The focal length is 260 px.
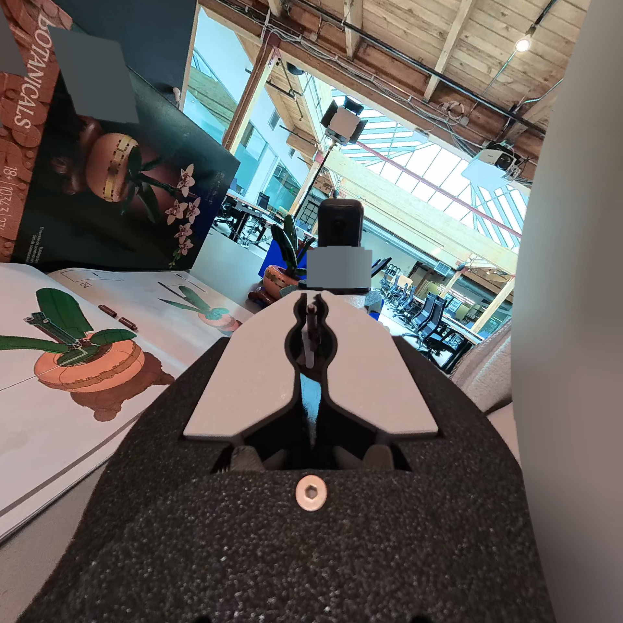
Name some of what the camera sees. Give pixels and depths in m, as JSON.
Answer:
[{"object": "open instruction booklet", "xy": [51, 421], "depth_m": 0.136}]

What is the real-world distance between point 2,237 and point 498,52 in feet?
14.438

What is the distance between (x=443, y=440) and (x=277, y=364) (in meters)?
0.049

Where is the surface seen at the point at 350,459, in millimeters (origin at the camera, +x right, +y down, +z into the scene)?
(30, 114, 202)

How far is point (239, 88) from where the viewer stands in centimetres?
472.2

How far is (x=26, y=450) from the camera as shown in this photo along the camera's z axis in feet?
0.397

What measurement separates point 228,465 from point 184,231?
0.382m

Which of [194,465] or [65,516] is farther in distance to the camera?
[65,516]

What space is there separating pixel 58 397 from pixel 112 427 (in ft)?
0.112

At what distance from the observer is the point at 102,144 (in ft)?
0.729

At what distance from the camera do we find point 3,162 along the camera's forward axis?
0.579ft

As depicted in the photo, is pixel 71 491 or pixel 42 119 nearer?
pixel 71 491

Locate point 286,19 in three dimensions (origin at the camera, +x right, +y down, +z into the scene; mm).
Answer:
(-368, -4213, 3773)

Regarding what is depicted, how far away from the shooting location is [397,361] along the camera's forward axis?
0.275 ft

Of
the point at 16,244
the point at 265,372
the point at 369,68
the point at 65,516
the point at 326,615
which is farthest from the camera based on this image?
the point at 369,68

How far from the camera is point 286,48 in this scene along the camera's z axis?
12.635 ft

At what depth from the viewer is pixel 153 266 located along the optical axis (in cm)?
36.0

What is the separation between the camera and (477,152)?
369.1cm
